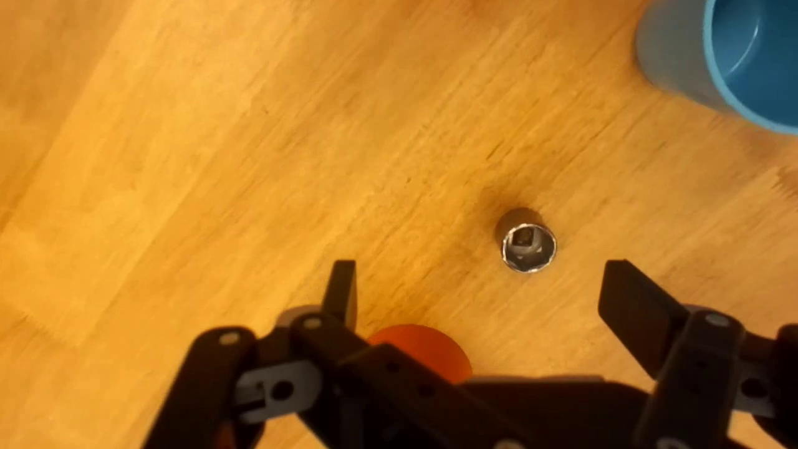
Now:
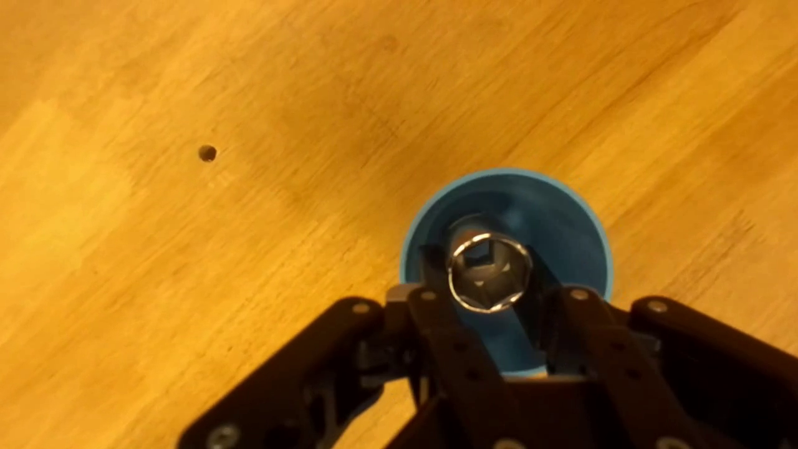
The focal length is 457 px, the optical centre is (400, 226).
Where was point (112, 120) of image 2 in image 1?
out of view
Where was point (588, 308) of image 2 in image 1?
on the gripper
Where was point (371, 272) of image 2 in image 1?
[560, 83]
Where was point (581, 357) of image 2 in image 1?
on the gripper
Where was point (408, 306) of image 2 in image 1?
on the gripper
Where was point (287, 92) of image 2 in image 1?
out of view
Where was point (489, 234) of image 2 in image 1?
moved
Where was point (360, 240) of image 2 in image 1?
[547, 46]
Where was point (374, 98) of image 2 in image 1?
out of view
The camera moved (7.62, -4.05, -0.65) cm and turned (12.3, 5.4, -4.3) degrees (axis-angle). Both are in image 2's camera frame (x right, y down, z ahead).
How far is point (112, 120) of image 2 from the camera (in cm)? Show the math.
Match in image 1: out of view, so can't triangulate
Estimated depth ≈ 24.7 cm
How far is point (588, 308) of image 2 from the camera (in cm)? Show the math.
Match in image 1: it moves with the camera, so can't triangulate
Estimated depth ≈ 12.2 cm
